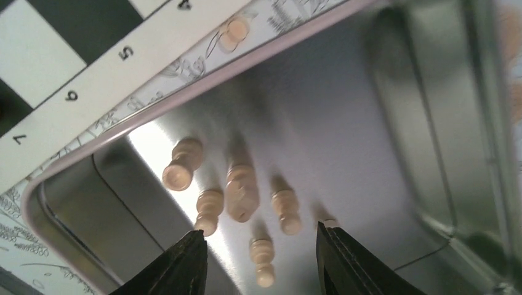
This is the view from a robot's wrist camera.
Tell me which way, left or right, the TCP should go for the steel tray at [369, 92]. right
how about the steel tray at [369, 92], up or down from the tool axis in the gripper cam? up
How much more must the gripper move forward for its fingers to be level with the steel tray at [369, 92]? around 7.6 centimetres
